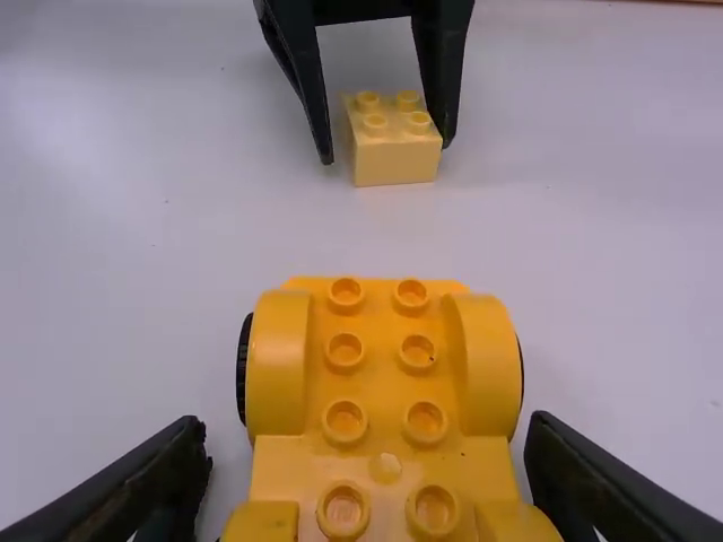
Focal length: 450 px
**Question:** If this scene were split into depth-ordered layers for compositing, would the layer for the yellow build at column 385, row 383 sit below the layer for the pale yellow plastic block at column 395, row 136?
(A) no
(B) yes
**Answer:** A

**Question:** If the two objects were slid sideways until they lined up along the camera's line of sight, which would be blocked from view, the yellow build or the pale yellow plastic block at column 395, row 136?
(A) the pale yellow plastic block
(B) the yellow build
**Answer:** A

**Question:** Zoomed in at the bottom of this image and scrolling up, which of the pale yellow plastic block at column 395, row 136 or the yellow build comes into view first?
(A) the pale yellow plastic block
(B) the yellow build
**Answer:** B

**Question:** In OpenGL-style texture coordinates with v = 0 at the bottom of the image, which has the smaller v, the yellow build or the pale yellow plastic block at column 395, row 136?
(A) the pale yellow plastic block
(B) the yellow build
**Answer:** B

